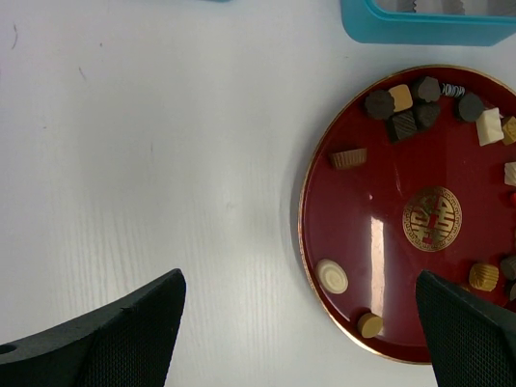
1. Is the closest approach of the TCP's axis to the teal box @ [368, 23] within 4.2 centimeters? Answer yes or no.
no
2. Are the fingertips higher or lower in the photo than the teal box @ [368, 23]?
lower
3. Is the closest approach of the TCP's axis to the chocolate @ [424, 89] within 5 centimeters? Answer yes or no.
no
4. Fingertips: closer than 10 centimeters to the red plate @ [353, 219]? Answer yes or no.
no
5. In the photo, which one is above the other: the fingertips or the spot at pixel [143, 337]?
the fingertips
